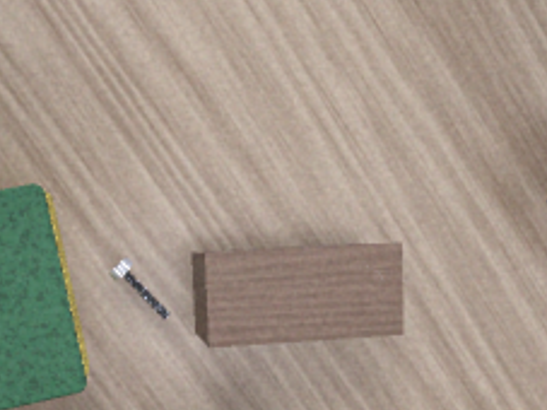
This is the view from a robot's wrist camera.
[INFO] the spot at pixel (191, 343)–the block located at (297, 293) distance: 5.1 cm
[INFO] the bolt located at (138, 288) distance from lens: 20.5 cm
[INFO] the spot at pixel (191, 343) z-depth: 21.5 cm
[INFO] true distance the spot at pixel (30, 133) to the bolt located at (138, 288): 7.1 cm
